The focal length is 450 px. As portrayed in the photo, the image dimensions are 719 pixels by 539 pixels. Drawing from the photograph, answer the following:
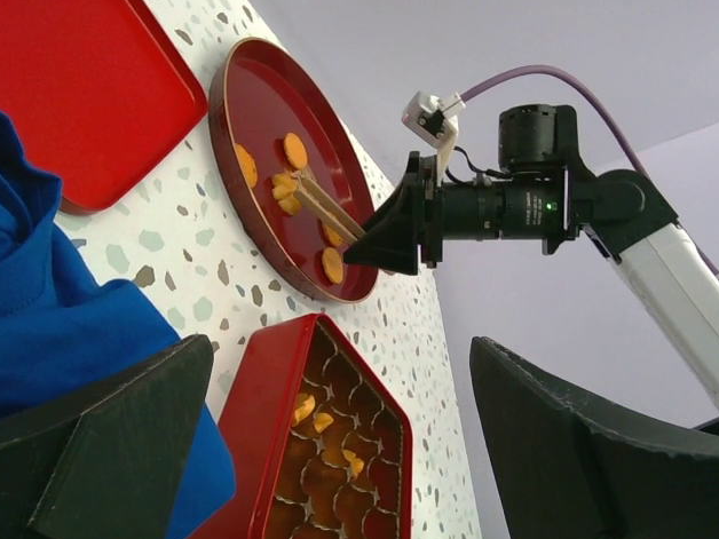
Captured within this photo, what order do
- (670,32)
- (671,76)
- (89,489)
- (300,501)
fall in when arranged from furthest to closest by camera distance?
(671,76), (670,32), (300,501), (89,489)

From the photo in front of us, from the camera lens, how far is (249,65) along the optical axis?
1.555 feet

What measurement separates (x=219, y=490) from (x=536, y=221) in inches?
13.34

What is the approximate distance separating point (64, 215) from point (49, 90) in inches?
2.97

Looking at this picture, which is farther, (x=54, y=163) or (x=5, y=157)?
(x=54, y=163)

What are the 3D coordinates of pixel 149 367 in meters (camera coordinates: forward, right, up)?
(0.110, -0.052, -0.024)

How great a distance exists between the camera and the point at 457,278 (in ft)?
3.219

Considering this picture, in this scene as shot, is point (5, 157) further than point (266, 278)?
No

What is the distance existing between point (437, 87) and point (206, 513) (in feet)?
2.292

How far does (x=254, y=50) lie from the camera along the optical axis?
47.3 cm

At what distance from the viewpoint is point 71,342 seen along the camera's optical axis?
0.526ft

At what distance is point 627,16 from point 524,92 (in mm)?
168

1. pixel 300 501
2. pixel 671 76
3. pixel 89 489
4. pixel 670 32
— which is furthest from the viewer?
pixel 671 76

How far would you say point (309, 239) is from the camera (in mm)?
484

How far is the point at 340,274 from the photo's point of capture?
0.511m

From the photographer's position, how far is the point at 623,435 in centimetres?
7.0

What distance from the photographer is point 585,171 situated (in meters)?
0.393

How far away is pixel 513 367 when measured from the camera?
11.1 centimetres

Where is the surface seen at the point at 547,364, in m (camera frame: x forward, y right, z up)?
(0.831, 0.355, -0.179)

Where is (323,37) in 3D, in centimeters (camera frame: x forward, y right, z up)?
(62.8, -5.1, 32.7)

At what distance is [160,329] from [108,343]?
3.0 centimetres

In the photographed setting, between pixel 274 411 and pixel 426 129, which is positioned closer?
pixel 274 411
